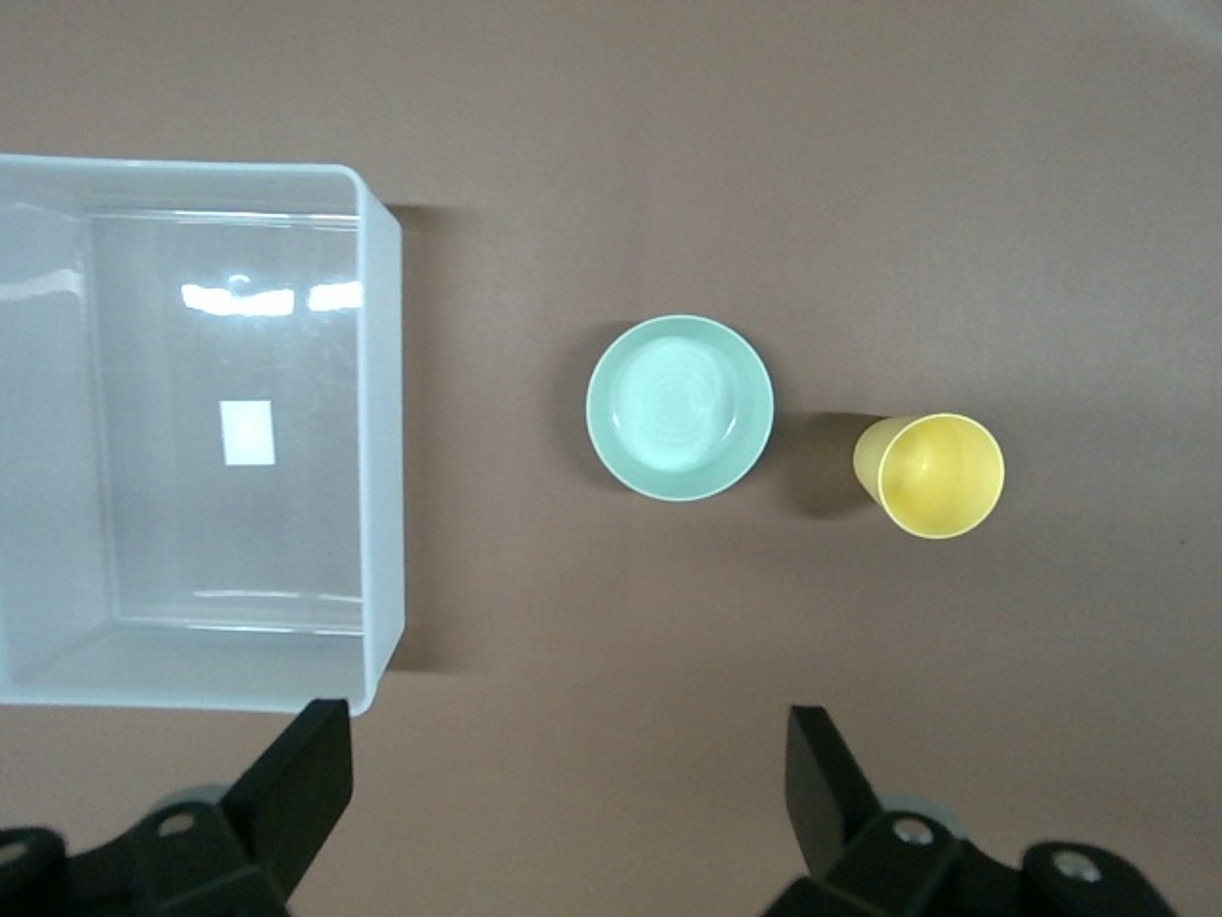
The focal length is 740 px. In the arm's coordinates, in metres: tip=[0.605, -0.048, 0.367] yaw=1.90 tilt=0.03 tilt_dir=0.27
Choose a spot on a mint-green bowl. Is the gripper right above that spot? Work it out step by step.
Mint-green bowl: pixel (680, 390)
Spot straight below the gripper: (604, 493)
Error right in the image ≈ 0.055 m
Error up in the image ≈ 0.072 m
Image right, in the arm's axes = (cos(yaw), sin(yaw)) = (cos(1.90), sin(1.90)) = (-0.323, 0.946)
Image up, in the arm's axes = (-sin(yaw), cos(yaw)) = (-0.946, -0.323)
Move = error right × image right + error up × image up = 0.055 × (-0.323, 0.946) + 0.072 × (-0.946, -0.323) = (-0.086, 0.029) m
Target = tip + move = (0.605, -0.048) + (-0.086, 0.029) = (0.519, -0.019) m
Distance to move = √((-0.086)² + 0.029²) = 0.091 m
Lined up (within 0.02 m)? 0.091 ≥ 0.02, so no
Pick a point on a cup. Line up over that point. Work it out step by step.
Cup: pixel (930, 469)
Spot straight below the gripper: (604, 493)
Error right in the image ≈ 0.226 m
Error up in the image ≈ 0.015 m
Image right, in the arm's axes = (cos(yaw), sin(yaw)) = (cos(1.90), sin(1.90)) = (-0.323, 0.946)
Image up, in the arm's axes = (-sin(yaw), cos(yaw)) = (-0.946, -0.323)
Move = error right × image right + error up × image up = 0.226 × (-0.323, 0.946) + 0.015 × (-0.946, -0.323) = (-0.087, 0.209) m
Target = tip + move = (0.605, -0.048) + (-0.087, 0.209) = (0.518, 0.161) m
Distance to move = √((-0.087)² + 0.209²) = 0.226 m
Lined up before the move (within 0.02 m)? 0.226 ≥ 0.02, so no
